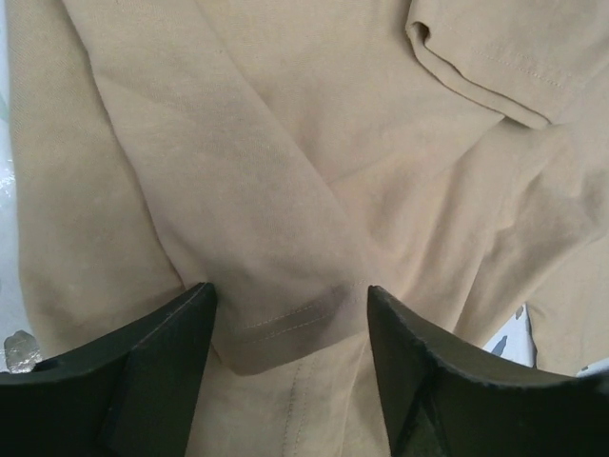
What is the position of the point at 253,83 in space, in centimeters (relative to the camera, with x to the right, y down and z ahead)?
(-2.4, -6.2, 15.5)

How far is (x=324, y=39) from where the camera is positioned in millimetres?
166

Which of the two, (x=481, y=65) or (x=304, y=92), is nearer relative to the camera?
(x=304, y=92)

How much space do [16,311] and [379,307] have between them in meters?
0.128

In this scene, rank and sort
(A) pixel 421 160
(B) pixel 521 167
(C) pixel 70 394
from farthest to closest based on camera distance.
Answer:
(B) pixel 521 167
(A) pixel 421 160
(C) pixel 70 394

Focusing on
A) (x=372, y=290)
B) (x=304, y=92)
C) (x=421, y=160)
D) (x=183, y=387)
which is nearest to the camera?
(x=183, y=387)

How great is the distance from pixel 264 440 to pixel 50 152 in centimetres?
15.9

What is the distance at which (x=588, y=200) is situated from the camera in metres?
0.267

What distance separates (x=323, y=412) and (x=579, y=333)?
241 mm

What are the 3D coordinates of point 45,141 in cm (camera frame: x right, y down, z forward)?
(-9.2, -3.1, 12.7)

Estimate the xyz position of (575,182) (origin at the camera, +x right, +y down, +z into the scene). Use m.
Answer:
(0.192, -0.036, 0.267)

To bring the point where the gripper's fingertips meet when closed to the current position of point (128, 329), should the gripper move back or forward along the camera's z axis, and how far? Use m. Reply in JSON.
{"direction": "back", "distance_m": 0.053}

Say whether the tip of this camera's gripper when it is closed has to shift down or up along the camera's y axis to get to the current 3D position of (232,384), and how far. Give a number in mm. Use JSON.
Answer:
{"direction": "down", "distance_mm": 46}

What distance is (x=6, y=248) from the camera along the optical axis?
12.7cm

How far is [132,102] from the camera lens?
0.423 ft

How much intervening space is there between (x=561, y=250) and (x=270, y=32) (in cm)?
20.3

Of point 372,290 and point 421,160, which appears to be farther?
point 421,160

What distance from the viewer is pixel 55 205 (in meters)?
0.131

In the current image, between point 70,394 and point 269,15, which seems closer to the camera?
point 70,394

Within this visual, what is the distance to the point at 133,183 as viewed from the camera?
14.2 cm

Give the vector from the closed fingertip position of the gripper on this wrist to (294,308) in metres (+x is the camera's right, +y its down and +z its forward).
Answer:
(0.002, 0.007, 0.002)

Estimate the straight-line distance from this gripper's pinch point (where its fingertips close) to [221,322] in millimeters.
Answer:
32

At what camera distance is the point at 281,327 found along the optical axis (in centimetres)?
15.2

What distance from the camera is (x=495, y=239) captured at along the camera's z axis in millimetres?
235

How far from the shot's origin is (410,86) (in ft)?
0.622

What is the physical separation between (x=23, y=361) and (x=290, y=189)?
0.116m
